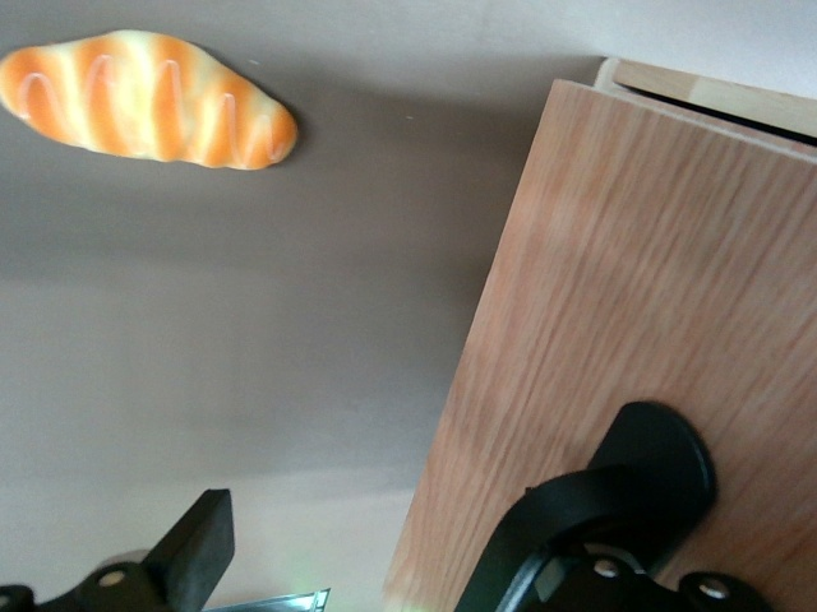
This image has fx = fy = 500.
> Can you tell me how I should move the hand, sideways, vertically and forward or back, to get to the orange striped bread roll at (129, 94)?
left 0.123 m; up 0.143 m; forward 0.097 m
